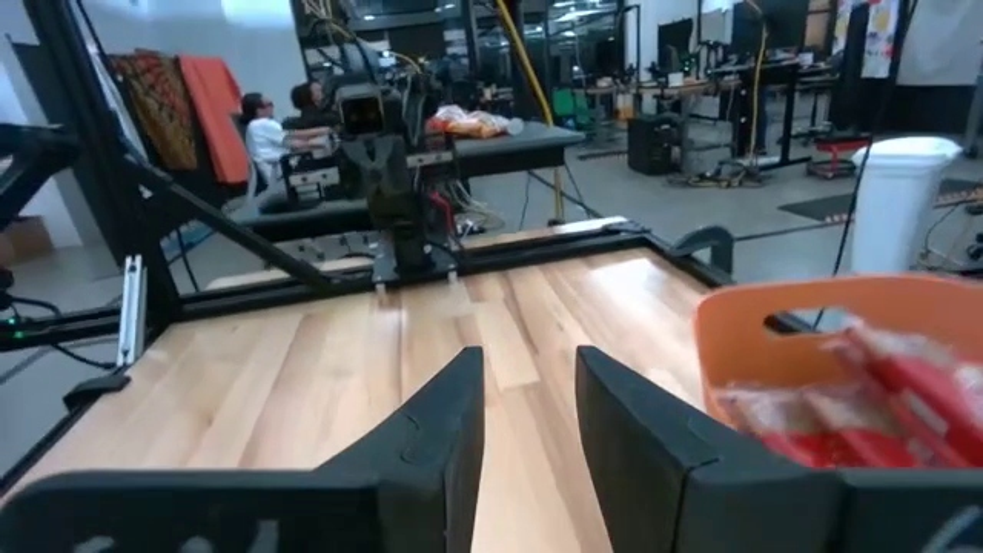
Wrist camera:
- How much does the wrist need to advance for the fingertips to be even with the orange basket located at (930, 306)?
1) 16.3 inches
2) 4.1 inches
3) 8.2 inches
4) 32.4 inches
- 3) 8.2 inches
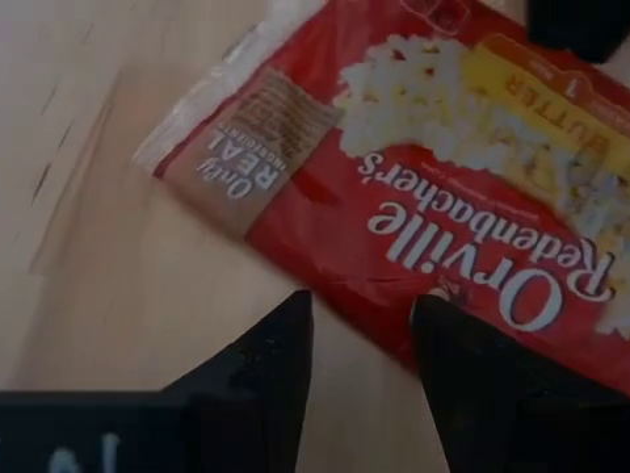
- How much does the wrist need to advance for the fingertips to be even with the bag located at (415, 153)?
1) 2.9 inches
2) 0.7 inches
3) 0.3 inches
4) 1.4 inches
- 2) 0.7 inches
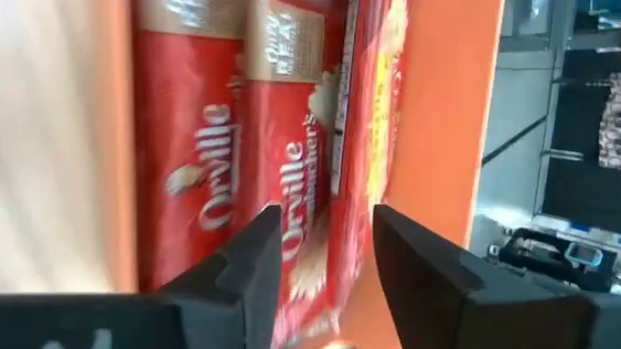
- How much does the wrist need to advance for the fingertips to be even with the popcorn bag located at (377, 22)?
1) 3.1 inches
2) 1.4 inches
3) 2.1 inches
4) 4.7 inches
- 3) 2.1 inches
